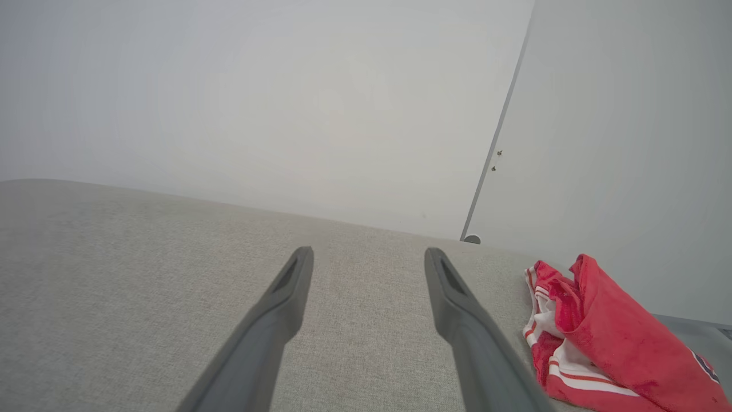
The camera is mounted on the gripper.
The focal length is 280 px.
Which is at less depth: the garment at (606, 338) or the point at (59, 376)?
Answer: the point at (59, 376)
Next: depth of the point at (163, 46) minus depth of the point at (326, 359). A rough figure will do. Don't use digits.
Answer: three hundred twenty-seven millimetres
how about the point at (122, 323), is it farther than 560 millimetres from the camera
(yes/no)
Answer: no
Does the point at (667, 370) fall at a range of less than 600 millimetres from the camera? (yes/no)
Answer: yes
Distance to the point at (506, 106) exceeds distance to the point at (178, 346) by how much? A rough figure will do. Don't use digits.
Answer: four hundred thirty-four millimetres
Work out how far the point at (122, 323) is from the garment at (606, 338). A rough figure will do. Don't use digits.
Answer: four hundred thirty-one millimetres
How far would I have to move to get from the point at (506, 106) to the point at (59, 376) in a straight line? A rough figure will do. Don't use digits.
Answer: eight hundred eleven millimetres
